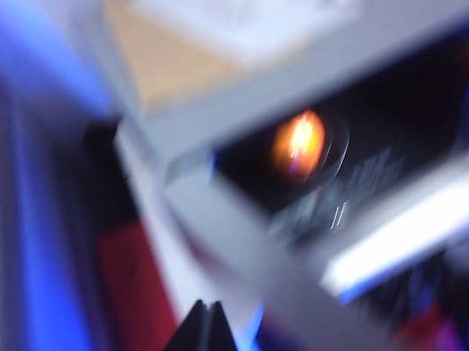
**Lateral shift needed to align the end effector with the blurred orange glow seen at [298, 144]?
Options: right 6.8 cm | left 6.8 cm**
right 6.8 cm

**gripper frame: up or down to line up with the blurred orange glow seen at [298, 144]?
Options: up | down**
down

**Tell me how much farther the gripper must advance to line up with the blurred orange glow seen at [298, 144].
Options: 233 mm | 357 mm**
357 mm

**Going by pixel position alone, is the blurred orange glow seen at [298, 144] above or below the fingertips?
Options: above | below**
above

